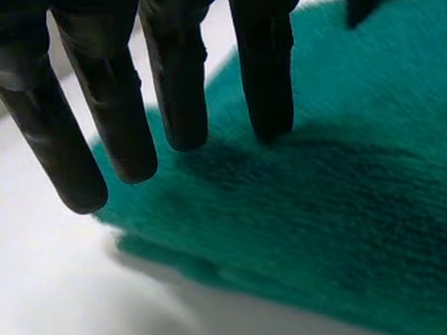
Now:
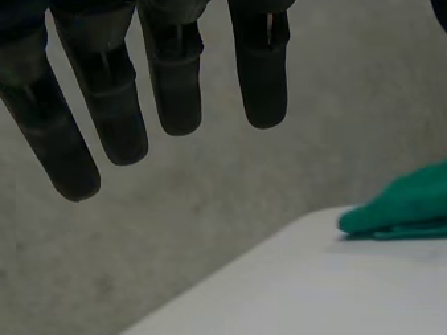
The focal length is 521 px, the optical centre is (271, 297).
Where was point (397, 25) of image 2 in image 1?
out of view
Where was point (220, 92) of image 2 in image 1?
out of view
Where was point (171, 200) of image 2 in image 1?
out of view
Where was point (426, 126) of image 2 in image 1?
out of view
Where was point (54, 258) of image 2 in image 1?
out of view
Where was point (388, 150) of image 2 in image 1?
out of view
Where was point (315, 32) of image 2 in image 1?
out of view
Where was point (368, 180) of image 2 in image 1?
out of view
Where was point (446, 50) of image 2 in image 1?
out of view
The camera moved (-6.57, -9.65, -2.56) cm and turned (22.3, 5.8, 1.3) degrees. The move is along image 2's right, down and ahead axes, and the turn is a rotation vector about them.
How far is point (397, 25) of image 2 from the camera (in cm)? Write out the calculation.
Match in image 1: out of view, so can't triangulate
Estimated depth ~ 119.7 cm
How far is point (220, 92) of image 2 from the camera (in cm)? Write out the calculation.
Match in image 1: out of view, so can't triangulate
Estimated depth ~ 85.9 cm
